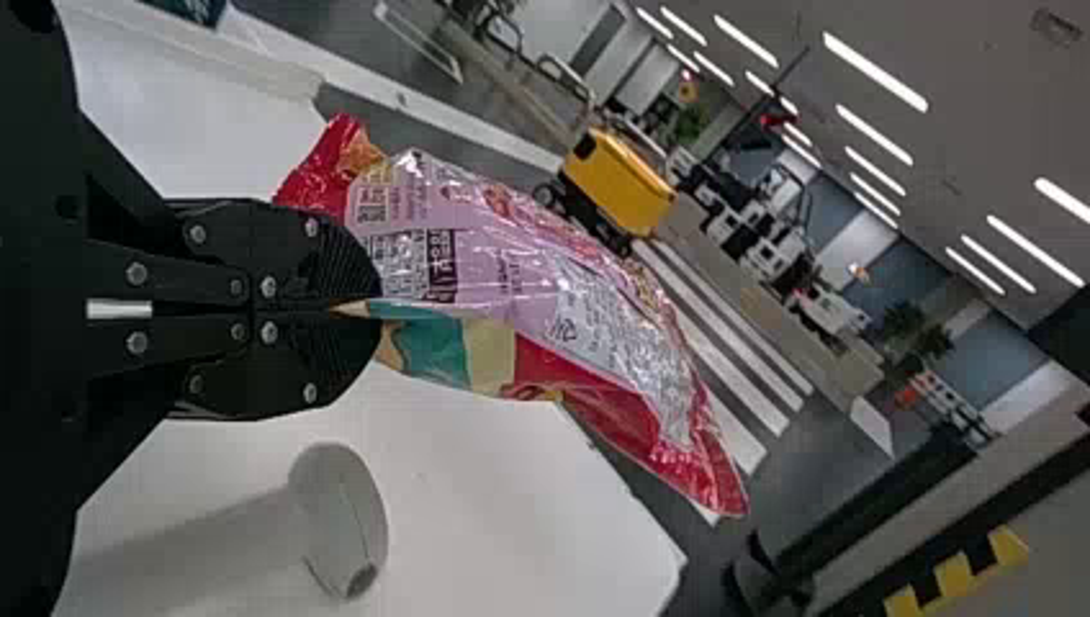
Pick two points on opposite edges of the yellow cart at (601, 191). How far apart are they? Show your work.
Actual span ≈ 79.0 cm
Opposite edges: (566, 159), (650, 235)
Span in pixels = √((650 - 566)² + (235 - 159)²) = 113 px
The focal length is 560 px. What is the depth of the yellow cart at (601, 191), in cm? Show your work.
Distance = focal length × actual span / span in pixels = 560 × 79.0 / 113 = 391.5 cm
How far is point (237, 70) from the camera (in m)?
0.678
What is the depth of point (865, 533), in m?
1.811
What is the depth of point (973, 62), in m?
3.950
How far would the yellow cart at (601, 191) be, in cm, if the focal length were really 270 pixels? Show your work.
Distance = focal length × actual span / span in pixels = 270 × 79.0 / 113 = 188.8 cm
